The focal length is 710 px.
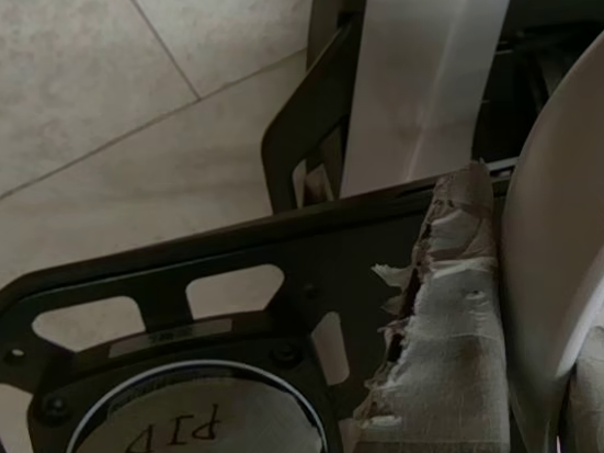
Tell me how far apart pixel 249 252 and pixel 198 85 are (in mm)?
452

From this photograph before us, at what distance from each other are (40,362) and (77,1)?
0.445 metres

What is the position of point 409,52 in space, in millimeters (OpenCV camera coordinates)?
(66, -108, 438)

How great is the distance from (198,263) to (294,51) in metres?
0.453

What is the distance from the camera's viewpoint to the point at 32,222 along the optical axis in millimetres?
748

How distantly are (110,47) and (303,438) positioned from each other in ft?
1.655

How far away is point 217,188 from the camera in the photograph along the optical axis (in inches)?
29.48

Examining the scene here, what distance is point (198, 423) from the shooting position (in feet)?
0.711

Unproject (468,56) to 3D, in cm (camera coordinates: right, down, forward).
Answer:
(10.3, -10.6, 43.4)

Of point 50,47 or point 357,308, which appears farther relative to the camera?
point 50,47

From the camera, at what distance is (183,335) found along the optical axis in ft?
0.837

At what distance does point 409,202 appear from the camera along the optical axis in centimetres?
26.1

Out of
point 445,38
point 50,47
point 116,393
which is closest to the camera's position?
point 116,393

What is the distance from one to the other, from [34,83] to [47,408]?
18.78 inches

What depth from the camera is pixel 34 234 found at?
29.68 inches

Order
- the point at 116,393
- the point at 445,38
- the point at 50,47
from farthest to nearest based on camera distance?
the point at 50,47, the point at 445,38, the point at 116,393

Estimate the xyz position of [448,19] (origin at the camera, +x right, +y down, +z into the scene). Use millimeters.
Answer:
(88, -125, 421)

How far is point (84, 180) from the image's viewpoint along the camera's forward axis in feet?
2.386

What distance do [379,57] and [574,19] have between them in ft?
0.416

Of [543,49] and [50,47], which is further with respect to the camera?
[50,47]

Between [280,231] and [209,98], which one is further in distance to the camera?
[209,98]

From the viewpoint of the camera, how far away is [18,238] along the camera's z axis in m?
0.755

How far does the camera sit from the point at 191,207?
759mm
